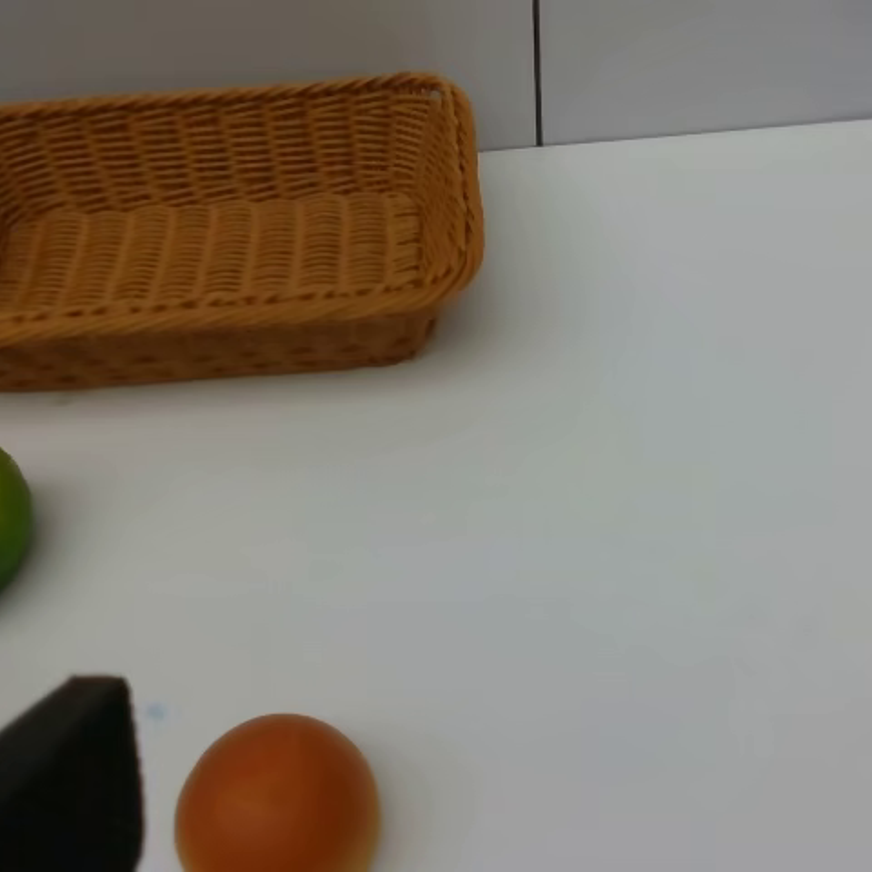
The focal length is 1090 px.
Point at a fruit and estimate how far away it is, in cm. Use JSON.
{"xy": [278, 796], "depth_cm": 33.8}
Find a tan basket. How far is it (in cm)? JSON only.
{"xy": [193, 335], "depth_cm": 49.6}
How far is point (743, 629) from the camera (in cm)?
42.8
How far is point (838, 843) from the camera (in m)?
0.370
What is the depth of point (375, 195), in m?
0.639
